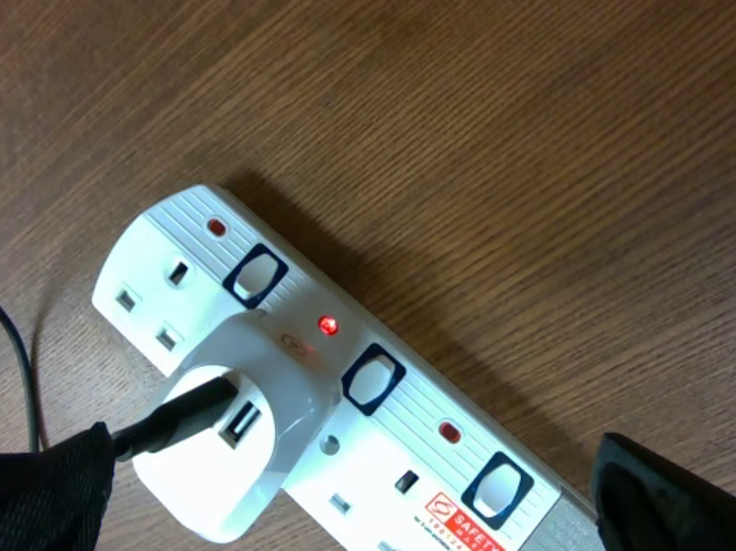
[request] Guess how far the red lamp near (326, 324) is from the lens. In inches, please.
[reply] ~6.8 inches
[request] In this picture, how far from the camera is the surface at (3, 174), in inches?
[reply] ~8.8 inches
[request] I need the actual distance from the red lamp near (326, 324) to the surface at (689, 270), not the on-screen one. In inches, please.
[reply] ~4.7 inches
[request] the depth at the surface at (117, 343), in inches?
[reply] ~8.5 inches
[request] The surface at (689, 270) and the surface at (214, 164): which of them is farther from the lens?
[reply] The surface at (214, 164)
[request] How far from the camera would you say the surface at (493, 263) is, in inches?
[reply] ~7.0 inches
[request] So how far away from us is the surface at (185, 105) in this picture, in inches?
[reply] ~7.9 inches
